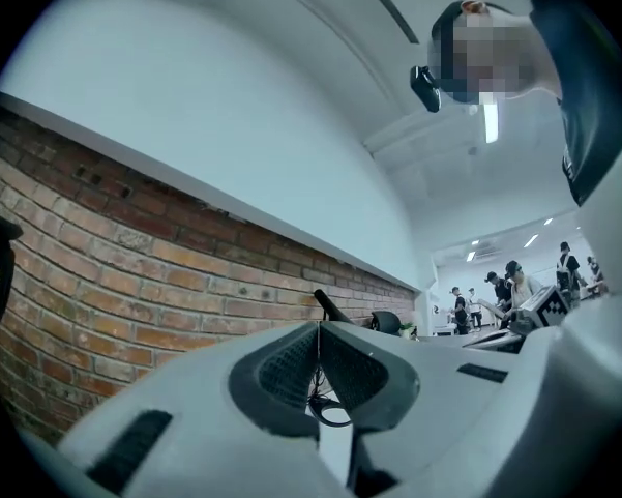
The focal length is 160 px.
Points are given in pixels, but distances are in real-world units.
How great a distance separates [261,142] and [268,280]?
51.6cm

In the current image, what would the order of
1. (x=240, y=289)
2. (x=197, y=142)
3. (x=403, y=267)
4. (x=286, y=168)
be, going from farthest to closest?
(x=403, y=267) → (x=286, y=168) → (x=240, y=289) → (x=197, y=142)

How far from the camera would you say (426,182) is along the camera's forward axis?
87.38 inches

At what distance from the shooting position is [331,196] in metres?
0.757

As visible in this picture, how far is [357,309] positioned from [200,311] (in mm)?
868

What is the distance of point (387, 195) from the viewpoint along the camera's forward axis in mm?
1694

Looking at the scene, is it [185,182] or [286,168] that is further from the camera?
[286,168]

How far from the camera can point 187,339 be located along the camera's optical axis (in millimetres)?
343

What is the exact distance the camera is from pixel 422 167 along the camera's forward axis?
1957 mm

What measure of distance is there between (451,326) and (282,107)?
383.4 centimetres

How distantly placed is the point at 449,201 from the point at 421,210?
54.5 cm

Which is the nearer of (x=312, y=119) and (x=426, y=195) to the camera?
(x=312, y=119)

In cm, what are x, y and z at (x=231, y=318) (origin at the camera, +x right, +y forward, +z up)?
(-25.5, 44.9, -22.2)

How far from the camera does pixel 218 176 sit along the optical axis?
0.371 meters

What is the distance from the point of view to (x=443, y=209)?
2.222 metres

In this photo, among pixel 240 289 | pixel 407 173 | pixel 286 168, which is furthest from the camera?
pixel 407 173

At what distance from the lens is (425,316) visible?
2.007 meters

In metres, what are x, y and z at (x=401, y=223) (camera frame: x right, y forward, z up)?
(1.191, 1.879, 0.343)

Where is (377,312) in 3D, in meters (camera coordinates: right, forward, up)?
(0.456, 0.991, -0.440)

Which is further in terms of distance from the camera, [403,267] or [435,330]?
[435,330]

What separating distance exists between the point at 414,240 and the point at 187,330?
308.0 cm

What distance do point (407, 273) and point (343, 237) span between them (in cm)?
128.3

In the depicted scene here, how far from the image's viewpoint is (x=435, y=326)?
2.340m
